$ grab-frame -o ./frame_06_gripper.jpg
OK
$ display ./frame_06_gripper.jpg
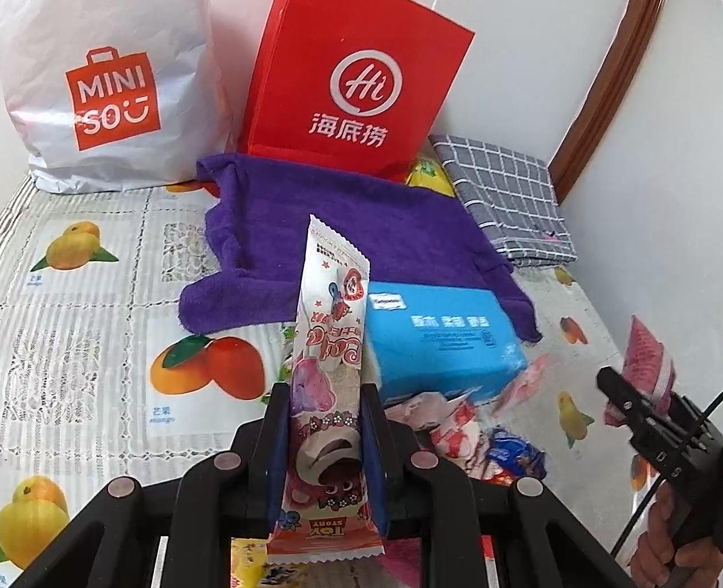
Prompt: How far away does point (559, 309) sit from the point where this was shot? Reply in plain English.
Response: The image puts point (559, 309) at a depth of 0.487 m.

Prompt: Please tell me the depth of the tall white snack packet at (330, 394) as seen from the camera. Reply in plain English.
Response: Looking through the camera, the tall white snack packet at (330, 394) is about 0.108 m away.

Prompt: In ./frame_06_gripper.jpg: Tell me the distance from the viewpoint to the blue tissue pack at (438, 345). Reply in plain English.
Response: The camera is separated from the blue tissue pack at (438, 345) by 0.238 m.

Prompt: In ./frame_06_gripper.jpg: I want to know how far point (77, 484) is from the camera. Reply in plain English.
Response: By my estimate, point (77, 484) is 0.130 m from the camera.

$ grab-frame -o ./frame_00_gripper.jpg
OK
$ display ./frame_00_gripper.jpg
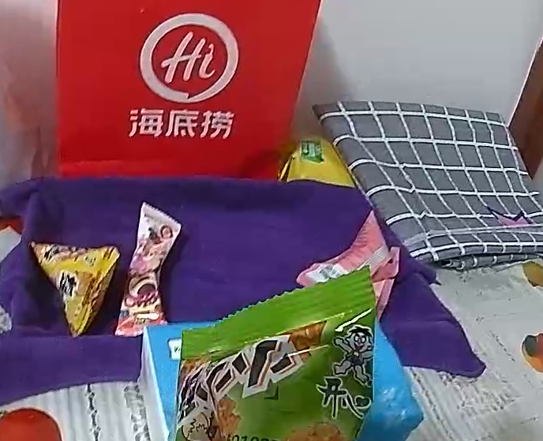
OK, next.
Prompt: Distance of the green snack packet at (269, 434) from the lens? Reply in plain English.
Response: The distance between the lens and the green snack packet at (269, 434) is 0.094 m.

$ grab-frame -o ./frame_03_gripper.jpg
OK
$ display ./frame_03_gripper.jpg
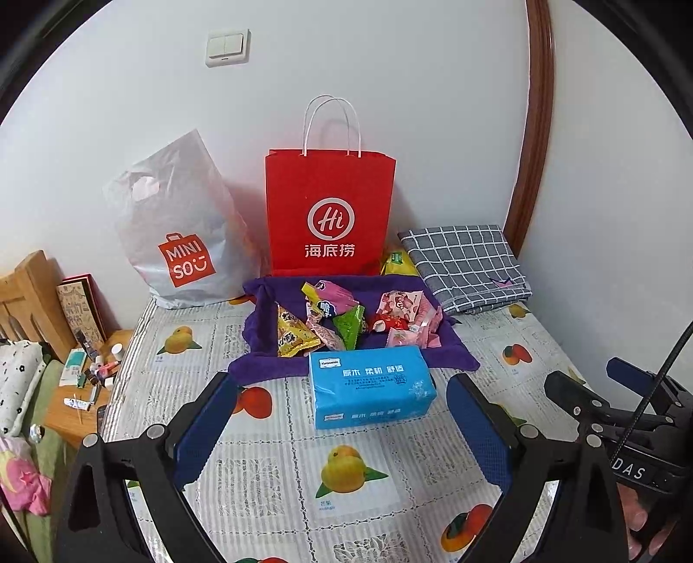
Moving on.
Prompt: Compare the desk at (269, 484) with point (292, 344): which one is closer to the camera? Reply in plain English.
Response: Of the desk at (269, 484) and point (292, 344), the camera is closer to the desk at (269, 484).

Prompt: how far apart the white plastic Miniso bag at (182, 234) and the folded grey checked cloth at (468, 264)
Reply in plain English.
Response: distance from the white plastic Miniso bag at (182, 234) to the folded grey checked cloth at (468, 264) is roughly 0.613 m

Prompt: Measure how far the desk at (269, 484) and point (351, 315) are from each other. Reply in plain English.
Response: The Euclidean distance from the desk at (269, 484) to point (351, 315) measures 0.267 m.

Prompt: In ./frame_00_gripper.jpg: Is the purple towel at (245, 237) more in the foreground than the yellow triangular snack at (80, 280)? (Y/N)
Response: N.

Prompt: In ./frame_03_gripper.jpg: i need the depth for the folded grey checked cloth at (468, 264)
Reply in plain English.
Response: The estimated depth of the folded grey checked cloth at (468, 264) from the camera is 0.595 m.

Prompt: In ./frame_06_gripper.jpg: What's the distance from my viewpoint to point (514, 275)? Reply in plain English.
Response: The scene depth at point (514, 275) is 0.496 m.

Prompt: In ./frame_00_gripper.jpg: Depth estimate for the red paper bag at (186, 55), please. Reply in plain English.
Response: From the lens, the red paper bag at (186, 55) is about 0.401 m away.

